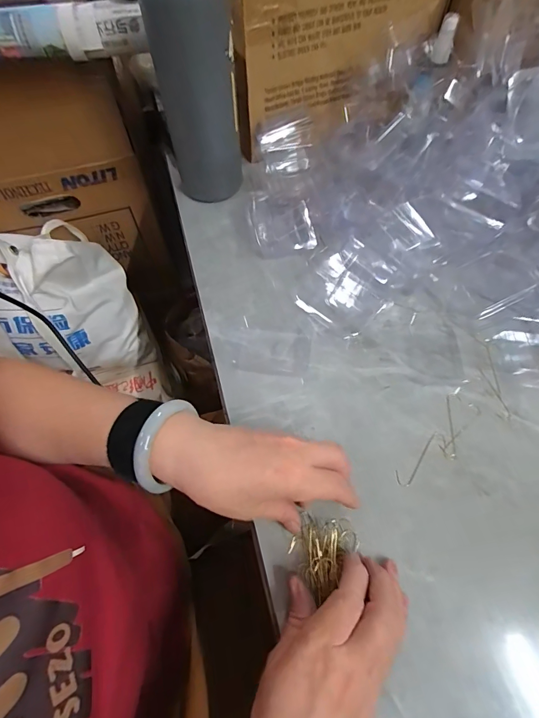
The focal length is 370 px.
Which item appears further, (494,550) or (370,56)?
(370,56)

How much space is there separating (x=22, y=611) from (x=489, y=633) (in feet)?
1.018

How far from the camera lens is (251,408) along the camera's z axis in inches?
13.78

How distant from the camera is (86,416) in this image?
0.937 feet

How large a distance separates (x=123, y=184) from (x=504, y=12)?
0.550m

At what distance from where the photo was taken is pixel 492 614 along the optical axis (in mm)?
274

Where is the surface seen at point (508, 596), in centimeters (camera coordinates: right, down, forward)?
(18.3, 18.2, 28.0)

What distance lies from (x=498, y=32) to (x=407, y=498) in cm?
54.1

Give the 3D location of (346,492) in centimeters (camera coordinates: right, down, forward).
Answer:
(5.6, 9.7, 26.6)

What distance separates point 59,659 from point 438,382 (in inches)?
14.12

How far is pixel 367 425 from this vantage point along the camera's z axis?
34.4 cm

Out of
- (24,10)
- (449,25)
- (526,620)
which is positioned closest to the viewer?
(526,620)

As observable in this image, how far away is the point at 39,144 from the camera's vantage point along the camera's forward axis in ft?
1.679

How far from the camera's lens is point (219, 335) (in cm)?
39.2

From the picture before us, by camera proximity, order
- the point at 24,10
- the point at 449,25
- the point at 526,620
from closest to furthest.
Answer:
the point at 526,620 → the point at 24,10 → the point at 449,25

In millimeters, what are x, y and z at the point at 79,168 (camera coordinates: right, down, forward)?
(-286, -289, 552)

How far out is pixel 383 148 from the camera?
0.438 m

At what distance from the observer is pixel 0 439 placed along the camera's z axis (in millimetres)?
266

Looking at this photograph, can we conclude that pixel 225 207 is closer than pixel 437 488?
No

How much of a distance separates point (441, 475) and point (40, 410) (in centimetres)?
33.7

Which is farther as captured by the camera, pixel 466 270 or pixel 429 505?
pixel 466 270

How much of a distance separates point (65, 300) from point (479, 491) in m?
0.577

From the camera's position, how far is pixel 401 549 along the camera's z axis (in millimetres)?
295
